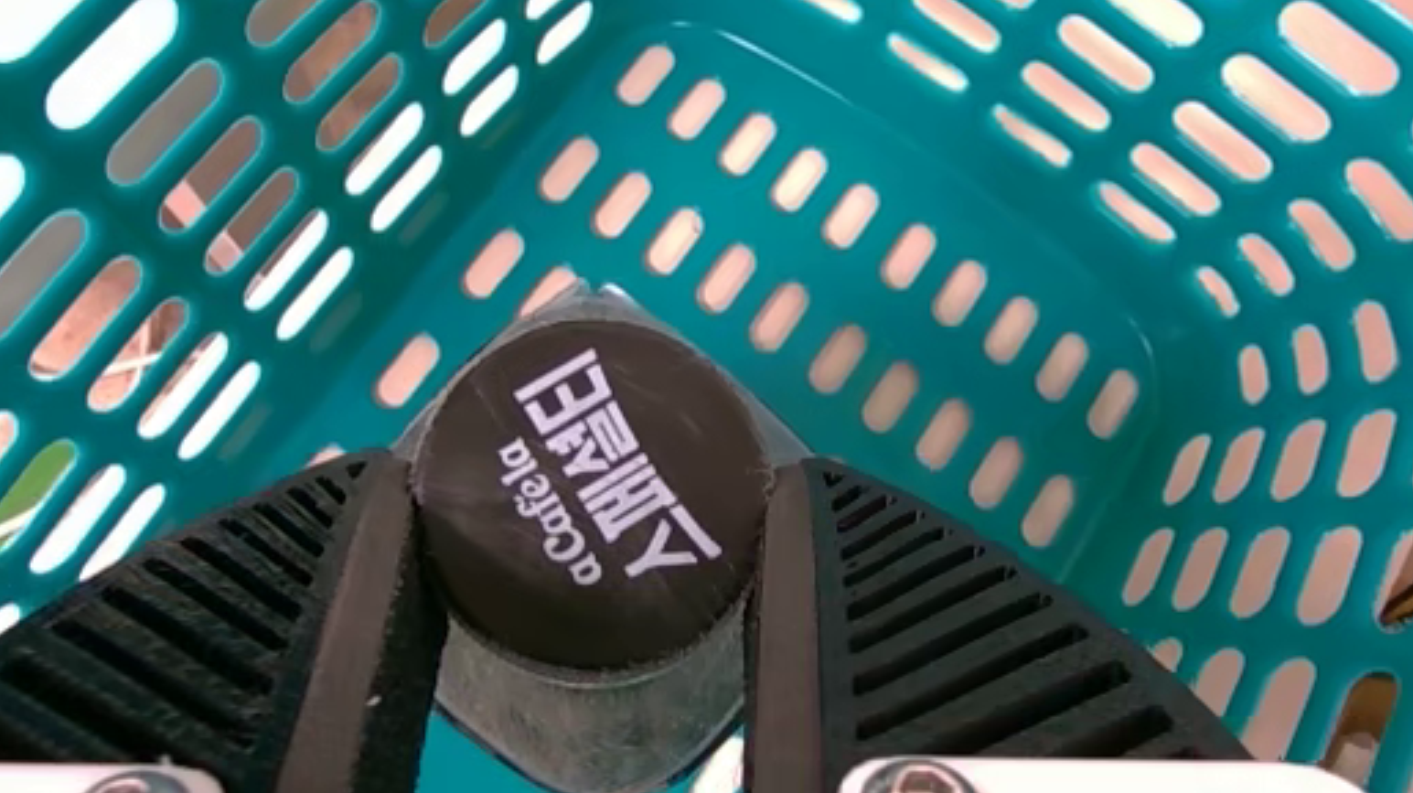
how far the black cap seen at 591,478 from the teal basket seen at 1065,119
(in centimetres) Number only.
Answer:
21
Estimate the black cap's real width, not how big it looks in the image. (in centimetres) Number only.
Answer:
4
Which sits further from the lens, the teal basket or the black cap?
Answer:
teal basket
